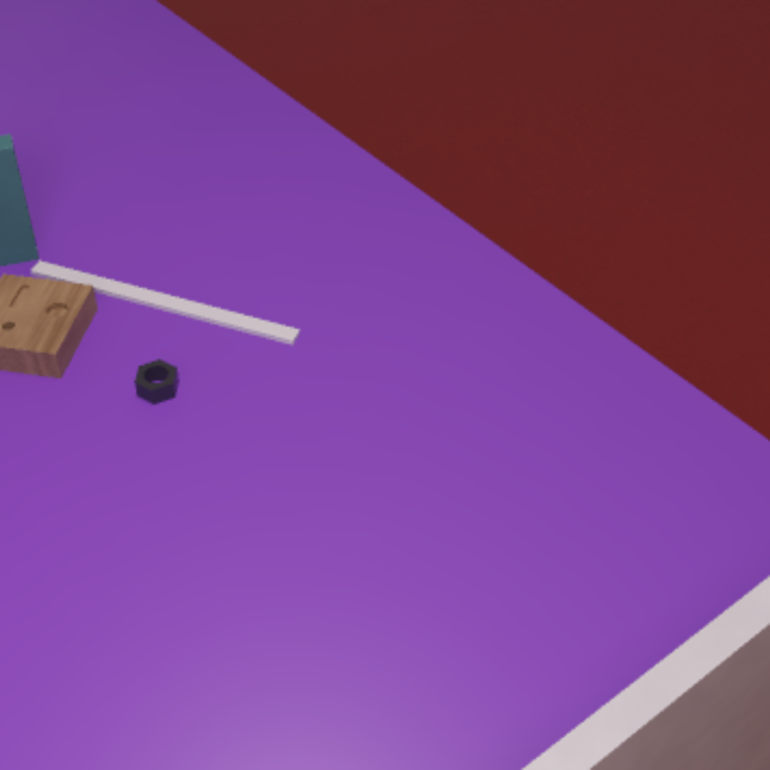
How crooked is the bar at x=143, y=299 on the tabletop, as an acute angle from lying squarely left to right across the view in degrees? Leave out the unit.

20

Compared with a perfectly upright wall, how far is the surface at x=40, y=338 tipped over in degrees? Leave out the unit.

90

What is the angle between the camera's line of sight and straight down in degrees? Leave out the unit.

45

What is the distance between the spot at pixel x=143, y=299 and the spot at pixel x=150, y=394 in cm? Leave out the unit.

13

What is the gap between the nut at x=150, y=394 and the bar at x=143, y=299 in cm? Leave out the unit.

7

